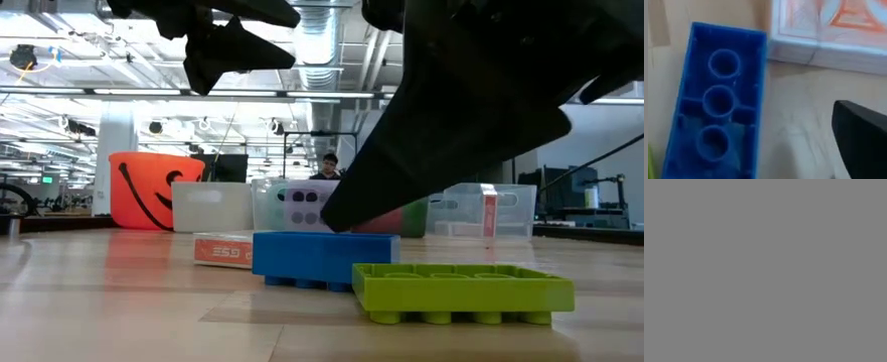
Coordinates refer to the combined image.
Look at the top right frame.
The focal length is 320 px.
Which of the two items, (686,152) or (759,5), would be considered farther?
(759,5)

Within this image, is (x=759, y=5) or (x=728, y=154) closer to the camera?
(x=728, y=154)

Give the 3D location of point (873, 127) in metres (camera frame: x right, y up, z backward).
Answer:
(0.027, -0.010, -0.092)

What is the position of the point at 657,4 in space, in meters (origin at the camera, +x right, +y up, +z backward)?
(-0.056, 0.044, -0.153)

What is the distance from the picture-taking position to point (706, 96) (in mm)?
119

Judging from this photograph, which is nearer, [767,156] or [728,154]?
[728,154]

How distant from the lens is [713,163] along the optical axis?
0.370 feet

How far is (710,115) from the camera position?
0.383ft

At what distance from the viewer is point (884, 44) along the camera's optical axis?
0.148m

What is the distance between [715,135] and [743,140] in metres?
0.010

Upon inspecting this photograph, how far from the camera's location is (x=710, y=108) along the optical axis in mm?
122

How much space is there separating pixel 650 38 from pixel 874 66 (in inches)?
4.19

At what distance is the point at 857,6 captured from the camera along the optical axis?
0.501 ft

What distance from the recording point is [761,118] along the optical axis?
144 mm

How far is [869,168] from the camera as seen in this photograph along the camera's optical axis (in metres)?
0.096

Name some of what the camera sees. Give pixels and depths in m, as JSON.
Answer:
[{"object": "blue brick", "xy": [716, 112], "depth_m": 0.123}, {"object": "red-backed card deck", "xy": [871, 2], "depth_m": 0.155}]

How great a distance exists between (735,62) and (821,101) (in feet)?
0.156

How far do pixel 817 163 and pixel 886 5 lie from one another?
0.260 ft
